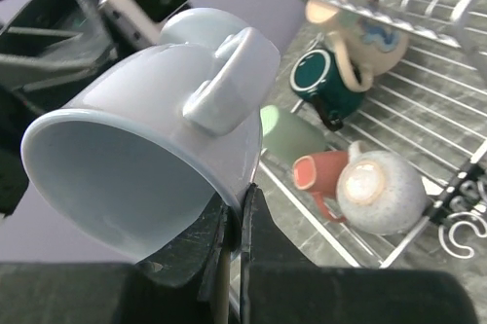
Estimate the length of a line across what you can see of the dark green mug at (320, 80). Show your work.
Physical size ~ 11.4 cm
Opposite edges: (300, 58), (351, 113)
Size in pixels = sqrt((351 - 300)**2 + (113 - 58)**2) = 75 px
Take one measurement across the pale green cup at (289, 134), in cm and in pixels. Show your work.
Physical size ~ 7.0 cm
Opposite edges: (276, 157), (300, 117)
Size in pixels = sqrt((300 - 276)**2 + (157 - 117)**2) = 47 px
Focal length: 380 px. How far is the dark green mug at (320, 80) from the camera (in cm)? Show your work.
Depth = focal length * physical size / size in pixels = 380 * 11.4 / 75 = 57.8 cm
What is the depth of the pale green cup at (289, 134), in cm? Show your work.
Depth = focal length * physical size / size in pixels = 380 * 7.0 / 47 = 56.6 cm
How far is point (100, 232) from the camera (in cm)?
16.2
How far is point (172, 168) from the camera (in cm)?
17.0
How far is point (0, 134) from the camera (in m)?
0.293
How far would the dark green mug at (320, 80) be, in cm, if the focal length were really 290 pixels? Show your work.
Depth = focal length * physical size / size in pixels = 290 * 11.4 / 75 = 44.1 cm
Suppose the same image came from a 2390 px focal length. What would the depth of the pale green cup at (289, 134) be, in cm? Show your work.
Depth = focal length * physical size / size in pixels = 2390 * 7.0 / 47 = 356.0 cm
